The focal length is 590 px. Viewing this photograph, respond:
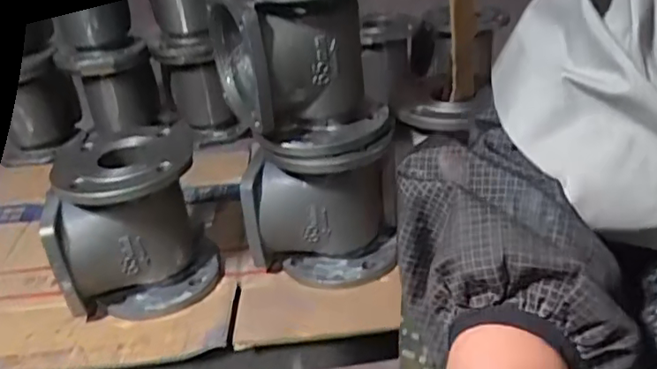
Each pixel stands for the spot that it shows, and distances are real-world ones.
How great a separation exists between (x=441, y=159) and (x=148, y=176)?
48.7 centimetres

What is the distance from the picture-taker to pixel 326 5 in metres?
0.58

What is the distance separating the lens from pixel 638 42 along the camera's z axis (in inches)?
9.24

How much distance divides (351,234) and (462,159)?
54.5cm

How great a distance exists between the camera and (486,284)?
0.22 meters

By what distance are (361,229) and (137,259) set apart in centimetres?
29.5

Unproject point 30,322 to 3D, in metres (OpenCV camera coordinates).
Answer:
(-0.381, 0.177, 0.757)

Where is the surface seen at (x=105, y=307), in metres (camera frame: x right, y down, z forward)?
(-0.293, 0.162, 0.778)

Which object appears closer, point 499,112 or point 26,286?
point 499,112

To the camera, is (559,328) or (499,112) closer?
(559,328)

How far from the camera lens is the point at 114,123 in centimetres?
115.4

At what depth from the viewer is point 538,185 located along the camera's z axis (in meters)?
0.25

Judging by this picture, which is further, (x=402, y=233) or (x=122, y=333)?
(x=122, y=333)

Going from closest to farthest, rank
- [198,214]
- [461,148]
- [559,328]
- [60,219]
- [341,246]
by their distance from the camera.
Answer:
[559,328], [461,148], [60,219], [341,246], [198,214]

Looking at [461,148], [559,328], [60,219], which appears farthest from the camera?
[60,219]

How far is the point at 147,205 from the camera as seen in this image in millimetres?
713

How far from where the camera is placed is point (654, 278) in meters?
0.27

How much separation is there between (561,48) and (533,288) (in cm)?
10.2

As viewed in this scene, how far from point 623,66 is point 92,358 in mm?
662

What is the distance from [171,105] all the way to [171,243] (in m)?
0.63

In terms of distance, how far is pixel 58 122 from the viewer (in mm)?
1231

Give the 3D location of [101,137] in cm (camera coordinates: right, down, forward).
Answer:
(-46.0, -9.6, 119.8)

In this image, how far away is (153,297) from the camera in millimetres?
779
